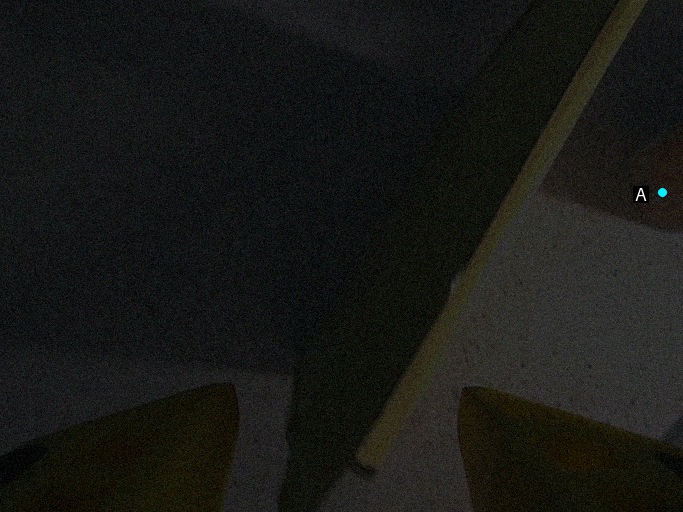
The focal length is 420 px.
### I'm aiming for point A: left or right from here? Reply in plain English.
Right, no doubt.

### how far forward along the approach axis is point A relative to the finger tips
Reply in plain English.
About 18.0 cm, forward only.

